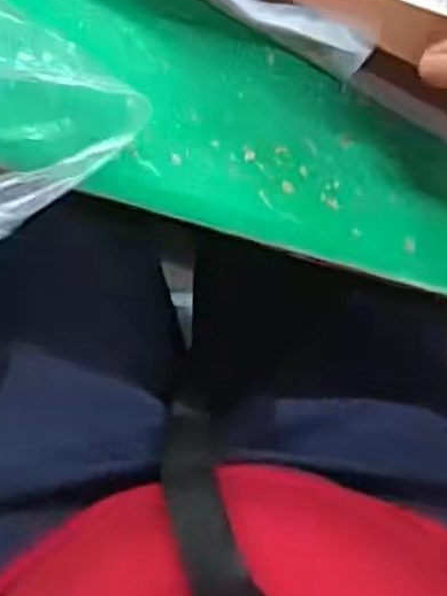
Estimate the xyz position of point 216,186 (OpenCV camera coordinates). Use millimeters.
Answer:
(-3, -54, 404)

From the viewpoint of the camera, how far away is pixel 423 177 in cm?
41.8

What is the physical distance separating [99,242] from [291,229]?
0.612 feet

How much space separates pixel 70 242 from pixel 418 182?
0.24m

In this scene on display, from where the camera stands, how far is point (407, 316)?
1.723 feet

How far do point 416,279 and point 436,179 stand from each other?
50 mm

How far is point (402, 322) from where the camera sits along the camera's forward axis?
20.79 inches

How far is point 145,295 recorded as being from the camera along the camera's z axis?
0.57 meters

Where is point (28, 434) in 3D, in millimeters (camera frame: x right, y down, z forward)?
(-114, 78, 507)

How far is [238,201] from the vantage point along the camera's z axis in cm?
40.6

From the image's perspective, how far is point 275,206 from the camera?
40.7 cm

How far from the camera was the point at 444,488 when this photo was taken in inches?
19.86

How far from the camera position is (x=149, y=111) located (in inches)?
15.72

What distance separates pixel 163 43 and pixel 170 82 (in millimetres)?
20

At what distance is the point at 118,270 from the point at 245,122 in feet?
0.62

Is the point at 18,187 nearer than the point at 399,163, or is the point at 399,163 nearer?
the point at 18,187

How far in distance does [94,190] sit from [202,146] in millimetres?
56

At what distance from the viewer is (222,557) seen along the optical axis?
1.160 ft

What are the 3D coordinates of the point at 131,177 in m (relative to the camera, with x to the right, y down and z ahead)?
(-0.043, -0.057, 0.396)
